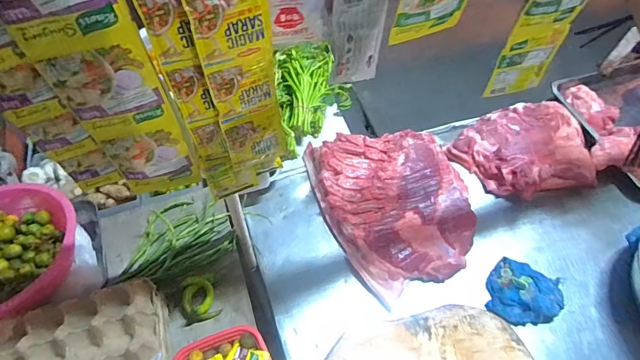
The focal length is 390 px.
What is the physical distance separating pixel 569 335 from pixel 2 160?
124.1 centimetres

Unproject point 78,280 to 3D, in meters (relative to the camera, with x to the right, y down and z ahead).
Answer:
(-0.383, 0.160, 0.608)

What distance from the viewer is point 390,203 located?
35.82 inches

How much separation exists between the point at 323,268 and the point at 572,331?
529mm

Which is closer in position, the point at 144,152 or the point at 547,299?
the point at 144,152

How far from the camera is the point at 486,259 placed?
910 millimetres

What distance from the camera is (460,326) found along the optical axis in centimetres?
72.7

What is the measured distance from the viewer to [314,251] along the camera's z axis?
0.885m

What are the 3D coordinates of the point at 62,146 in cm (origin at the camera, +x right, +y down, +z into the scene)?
(-28.0, -3.6, 41.8)

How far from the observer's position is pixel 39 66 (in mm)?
330

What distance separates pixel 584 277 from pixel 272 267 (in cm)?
68.6

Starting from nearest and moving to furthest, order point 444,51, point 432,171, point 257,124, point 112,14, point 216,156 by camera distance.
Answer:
point 112,14 < point 257,124 < point 216,156 < point 432,171 < point 444,51

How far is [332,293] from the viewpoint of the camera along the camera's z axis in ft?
2.757

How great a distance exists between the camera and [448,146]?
3.419 ft

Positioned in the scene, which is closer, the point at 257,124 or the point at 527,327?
the point at 257,124

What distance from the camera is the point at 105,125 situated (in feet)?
1.321

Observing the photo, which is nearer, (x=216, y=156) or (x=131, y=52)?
(x=131, y=52)

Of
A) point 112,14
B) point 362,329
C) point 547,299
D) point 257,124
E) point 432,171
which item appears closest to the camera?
point 112,14

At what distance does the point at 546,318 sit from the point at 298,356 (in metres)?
0.511

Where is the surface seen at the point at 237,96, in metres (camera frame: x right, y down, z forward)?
(-0.085, -0.086, 0.404)

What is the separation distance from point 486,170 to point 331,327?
53.8cm

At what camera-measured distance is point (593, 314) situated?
843mm

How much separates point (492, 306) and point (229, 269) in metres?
0.547
